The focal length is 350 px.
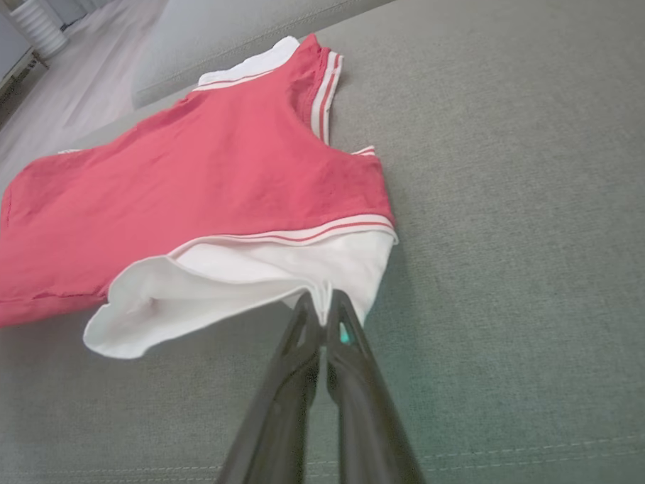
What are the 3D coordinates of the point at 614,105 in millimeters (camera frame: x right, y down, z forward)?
(187, -88, 227)

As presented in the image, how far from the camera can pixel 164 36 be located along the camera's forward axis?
27.93 inches

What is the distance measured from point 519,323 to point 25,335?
402 mm

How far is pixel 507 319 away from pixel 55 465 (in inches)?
13.13

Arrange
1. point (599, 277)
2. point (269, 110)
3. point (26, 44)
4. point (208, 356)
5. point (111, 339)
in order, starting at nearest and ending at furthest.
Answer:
point (111, 339)
point (599, 277)
point (208, 356)
point (269, 110)
point (26, 44)

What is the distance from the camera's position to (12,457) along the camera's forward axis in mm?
258

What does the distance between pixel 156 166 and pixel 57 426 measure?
0.812ft

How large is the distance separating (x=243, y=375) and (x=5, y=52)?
3.273 metres

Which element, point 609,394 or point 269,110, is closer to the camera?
point 609,394

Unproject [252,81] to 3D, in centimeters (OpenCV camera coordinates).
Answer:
(-7.5, -17.0, 38.4)

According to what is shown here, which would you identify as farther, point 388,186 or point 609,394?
point 388,186

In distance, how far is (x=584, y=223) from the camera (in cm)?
19.5

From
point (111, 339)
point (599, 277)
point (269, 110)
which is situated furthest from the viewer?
point (269, 110)

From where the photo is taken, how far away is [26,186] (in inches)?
16.15

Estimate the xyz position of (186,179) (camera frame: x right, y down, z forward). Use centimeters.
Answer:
(-12.1, -5.6, 31.6)

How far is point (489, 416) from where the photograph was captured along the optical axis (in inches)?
6.64

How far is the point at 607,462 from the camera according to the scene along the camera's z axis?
146 millimetres

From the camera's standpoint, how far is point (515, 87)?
0.859 ft

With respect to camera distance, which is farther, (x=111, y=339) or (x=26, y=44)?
(x=26, y=44)

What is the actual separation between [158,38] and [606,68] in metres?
0.768

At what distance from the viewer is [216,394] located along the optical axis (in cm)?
22.1

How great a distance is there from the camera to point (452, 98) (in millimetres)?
276

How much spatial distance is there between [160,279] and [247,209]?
10.7 cm
